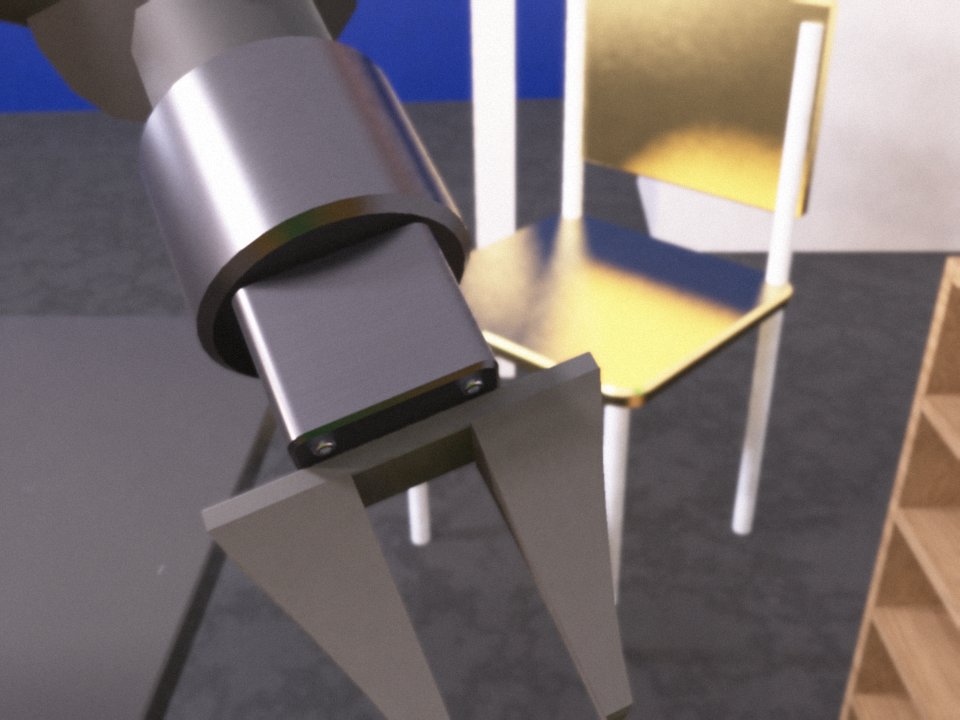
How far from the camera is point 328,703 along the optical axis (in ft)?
4.585

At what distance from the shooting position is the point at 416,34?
3.778 meters

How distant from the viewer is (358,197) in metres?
0.223

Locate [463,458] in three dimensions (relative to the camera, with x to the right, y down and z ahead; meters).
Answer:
(-0.004, 0.023, 0.235)

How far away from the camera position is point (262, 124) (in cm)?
23.2

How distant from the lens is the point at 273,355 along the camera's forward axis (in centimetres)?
21.7

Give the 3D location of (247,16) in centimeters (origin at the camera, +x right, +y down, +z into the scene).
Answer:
(-6.0, -8.9, 26.2)

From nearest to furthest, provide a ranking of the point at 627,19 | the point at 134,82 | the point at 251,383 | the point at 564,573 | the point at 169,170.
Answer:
1. the point at 564,573
2. the point at 169,170
3. the point at 134,82
4. the point at 251,383
5. the point at 627,19

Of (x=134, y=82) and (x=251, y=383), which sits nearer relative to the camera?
(x=134, y=82)

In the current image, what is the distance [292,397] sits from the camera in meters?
0.212

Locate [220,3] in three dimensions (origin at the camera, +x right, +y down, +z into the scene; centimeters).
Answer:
(-6.7, -9.3, 26.3)

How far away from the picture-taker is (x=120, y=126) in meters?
3.705

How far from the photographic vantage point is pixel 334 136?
0.232 metres

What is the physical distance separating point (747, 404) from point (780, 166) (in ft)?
2.414

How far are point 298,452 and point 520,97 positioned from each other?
3.842 metres

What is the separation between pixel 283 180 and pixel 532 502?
8.9cm

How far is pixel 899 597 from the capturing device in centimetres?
112.3

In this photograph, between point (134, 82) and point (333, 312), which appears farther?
point (134, 82)

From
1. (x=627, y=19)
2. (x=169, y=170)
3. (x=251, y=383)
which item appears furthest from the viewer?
(x=627, y=19)

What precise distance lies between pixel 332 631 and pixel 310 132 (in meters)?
0.110

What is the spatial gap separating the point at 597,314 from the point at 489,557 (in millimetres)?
486

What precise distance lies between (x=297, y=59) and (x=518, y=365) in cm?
108.2

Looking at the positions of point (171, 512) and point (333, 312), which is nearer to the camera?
point (333, 312)
